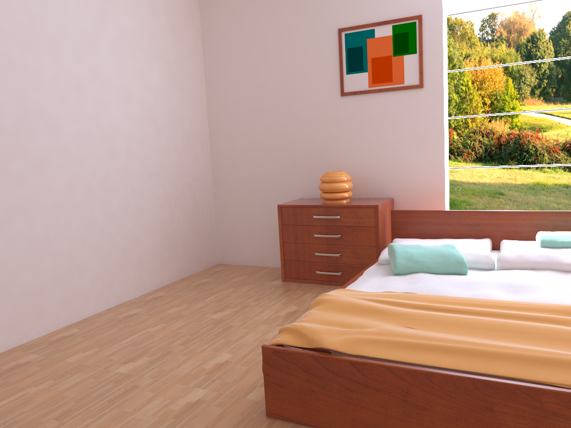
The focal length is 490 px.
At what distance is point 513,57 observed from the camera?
17.0 ft

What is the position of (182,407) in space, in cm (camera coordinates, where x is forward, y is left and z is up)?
(209, 44, -81)

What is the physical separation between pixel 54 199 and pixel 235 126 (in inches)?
70.5

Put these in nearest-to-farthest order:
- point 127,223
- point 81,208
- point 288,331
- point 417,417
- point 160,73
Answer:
point 417,417, point 288,331, point 81,208, point 127,223, point 160,73

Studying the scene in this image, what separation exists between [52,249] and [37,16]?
142cm

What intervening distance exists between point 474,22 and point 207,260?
3763 mm

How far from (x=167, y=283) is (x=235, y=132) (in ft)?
4.75

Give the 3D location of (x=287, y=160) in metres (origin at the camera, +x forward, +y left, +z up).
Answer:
(4.24, -0.02, 0.46)

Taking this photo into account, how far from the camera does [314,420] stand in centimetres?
187

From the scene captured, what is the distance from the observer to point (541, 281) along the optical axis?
8.39ft

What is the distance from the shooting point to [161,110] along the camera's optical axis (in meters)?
3.98

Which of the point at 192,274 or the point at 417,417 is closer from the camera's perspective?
the point at 417,417

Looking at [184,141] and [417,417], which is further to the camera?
[184,141]

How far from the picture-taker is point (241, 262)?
15.1ft

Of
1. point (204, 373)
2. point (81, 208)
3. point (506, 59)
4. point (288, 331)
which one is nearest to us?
point (288, 331)

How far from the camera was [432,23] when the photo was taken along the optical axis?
3.56 meters

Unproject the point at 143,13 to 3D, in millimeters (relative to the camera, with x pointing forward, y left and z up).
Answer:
(3787, 1087, 1539)

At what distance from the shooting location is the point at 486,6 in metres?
5.22

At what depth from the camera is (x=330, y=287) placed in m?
3.72

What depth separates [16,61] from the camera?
287 centimetres

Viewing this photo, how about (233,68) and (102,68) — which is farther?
(233,68)

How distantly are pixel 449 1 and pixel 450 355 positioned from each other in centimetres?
472

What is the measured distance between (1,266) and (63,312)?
53cm
